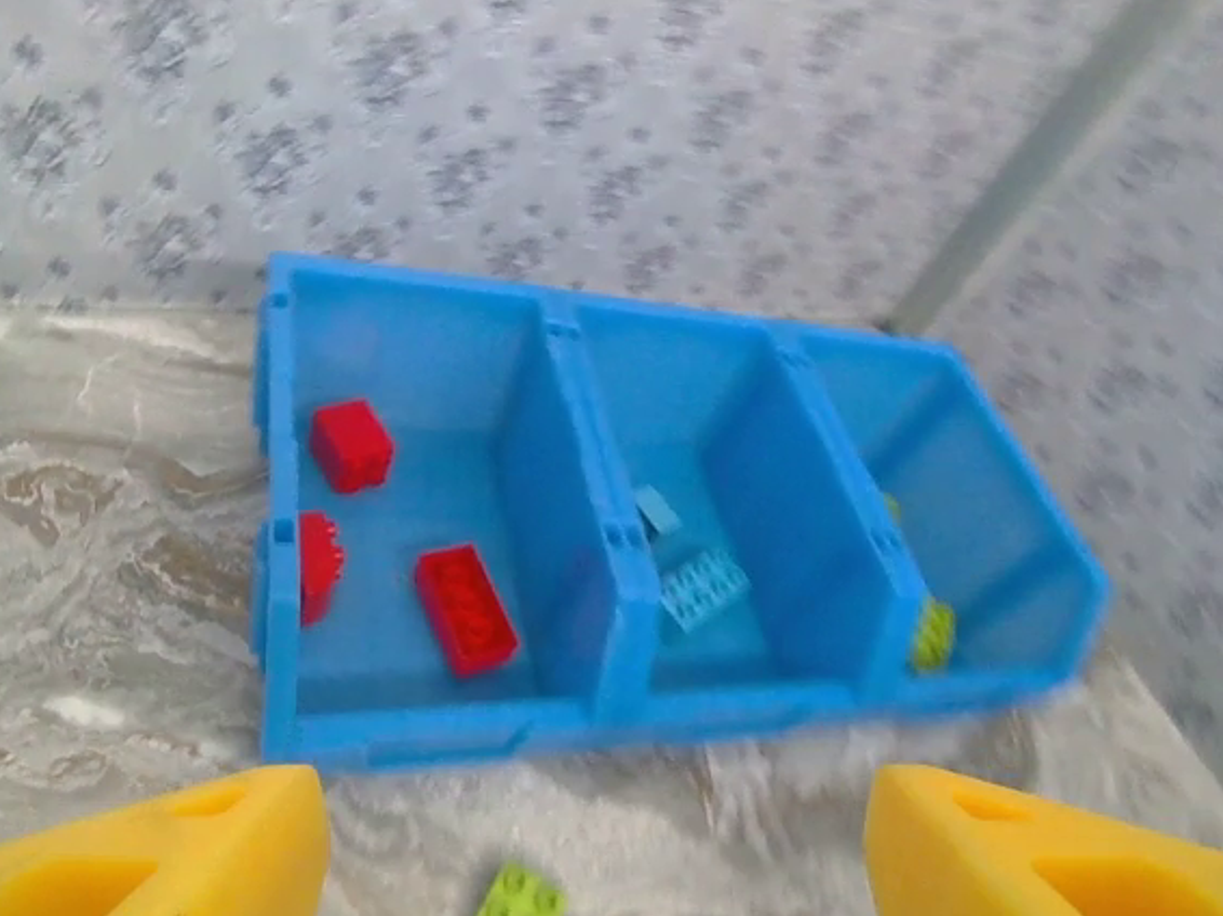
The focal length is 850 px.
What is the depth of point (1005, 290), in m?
0.766
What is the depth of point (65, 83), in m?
0.420
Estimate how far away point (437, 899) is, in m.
0.368
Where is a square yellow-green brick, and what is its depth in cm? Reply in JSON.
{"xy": [521, 908], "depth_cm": 35.9}
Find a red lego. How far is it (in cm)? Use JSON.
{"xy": [469, 621], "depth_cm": 43.2}
